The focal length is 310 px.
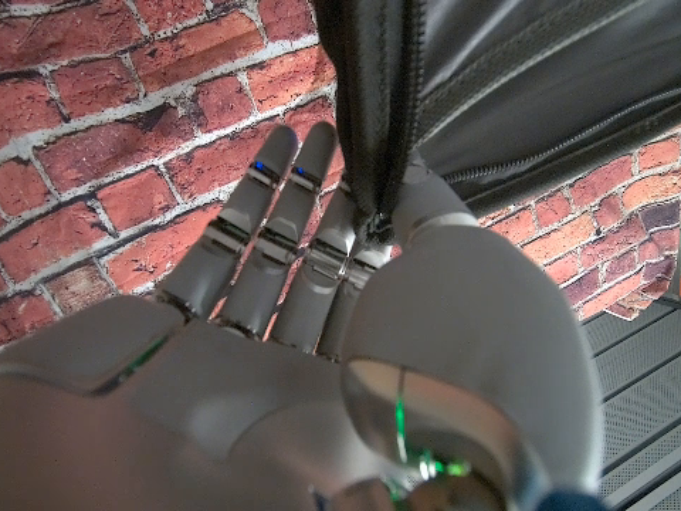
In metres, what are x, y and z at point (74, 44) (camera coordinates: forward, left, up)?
(0.402, 0.345, 0.251)

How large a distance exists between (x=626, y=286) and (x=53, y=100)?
1.199 metres

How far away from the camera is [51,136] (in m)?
0.387

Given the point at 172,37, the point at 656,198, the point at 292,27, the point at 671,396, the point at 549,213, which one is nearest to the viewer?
the point at 172,37

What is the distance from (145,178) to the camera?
436 mm

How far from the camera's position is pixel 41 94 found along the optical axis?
38.2 cm

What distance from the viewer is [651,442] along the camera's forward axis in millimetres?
1216

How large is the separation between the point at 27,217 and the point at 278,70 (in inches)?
15.74

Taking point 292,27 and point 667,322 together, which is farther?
point 667,322

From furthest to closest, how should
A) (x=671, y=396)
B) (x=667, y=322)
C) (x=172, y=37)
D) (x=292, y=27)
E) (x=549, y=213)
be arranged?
(x=667, y=322), (x=671, y=396), (x=549, y=213), (x=292, y=27), (x=172, y=37)

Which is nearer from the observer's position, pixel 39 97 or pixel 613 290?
pixel 39 97

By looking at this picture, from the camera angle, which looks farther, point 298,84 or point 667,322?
point 667,322

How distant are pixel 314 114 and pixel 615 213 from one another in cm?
74.6

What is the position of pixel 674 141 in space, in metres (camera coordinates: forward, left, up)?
(0.754, -0.753, 0.237)

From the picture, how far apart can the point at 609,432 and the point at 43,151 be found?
73.62 inches

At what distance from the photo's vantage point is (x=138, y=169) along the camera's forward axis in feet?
1.414

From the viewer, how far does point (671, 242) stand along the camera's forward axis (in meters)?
0.830

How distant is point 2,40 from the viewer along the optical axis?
1.210 feet

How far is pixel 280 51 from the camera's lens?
49.2cm

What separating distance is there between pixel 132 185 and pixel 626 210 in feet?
3.393

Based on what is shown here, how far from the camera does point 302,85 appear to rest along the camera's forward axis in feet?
1.690

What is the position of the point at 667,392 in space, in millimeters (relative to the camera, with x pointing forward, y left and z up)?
(1380, -1383, -539)

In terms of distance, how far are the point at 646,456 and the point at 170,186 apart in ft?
5.648
